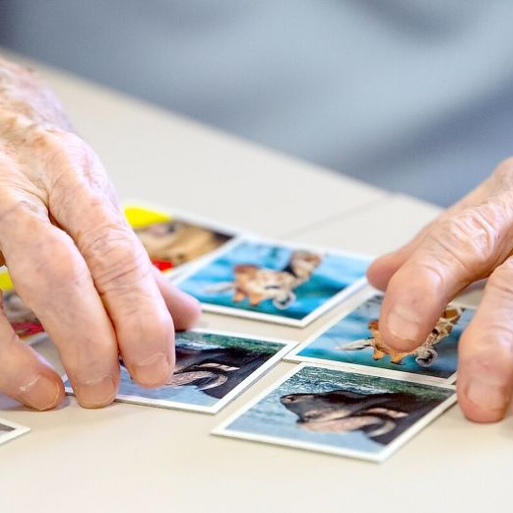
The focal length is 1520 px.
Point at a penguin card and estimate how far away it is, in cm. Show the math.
Pixel: (340, 413)
Endpoints: (212, 432), (454, 401)
Size in pixels = √((454 − 212)² + (432 − 401)²) = 244 px
Actual size ≈ 7.0 cm
Distance = focal length × actual size / size in pixels = 1520 × 7.0 / 244 = 43.6 cm
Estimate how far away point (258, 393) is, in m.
0.454
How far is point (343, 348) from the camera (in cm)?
47.9
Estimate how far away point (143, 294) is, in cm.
45.0
